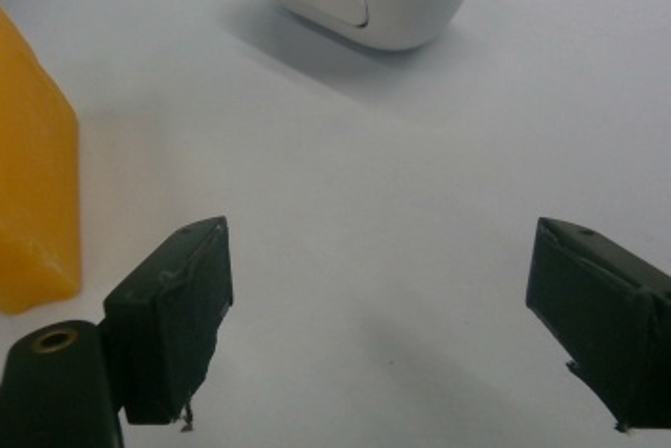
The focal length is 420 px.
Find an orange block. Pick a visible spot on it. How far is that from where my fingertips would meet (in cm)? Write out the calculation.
Where the fingertips would meet: at (377, 243), depth: about 11.2 cm
Orange block: at (10, 126), depth: about 14.5 cm
Forward = object depth - fingertip depth = 14.5 - 11.2 = 3.3 cm
Right of the fingertips: about -12.7 cm
Down from the fingertips: about -3.9 cm
Distance = sqrt(forward^2 + right^2 + down^2) = sqrt(3.3^2 + (-12.7)^2 + (-3.9)^2) = 13.7 cm
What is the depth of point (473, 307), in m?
0.159
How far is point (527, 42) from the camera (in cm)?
24.6
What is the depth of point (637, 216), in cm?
17.9
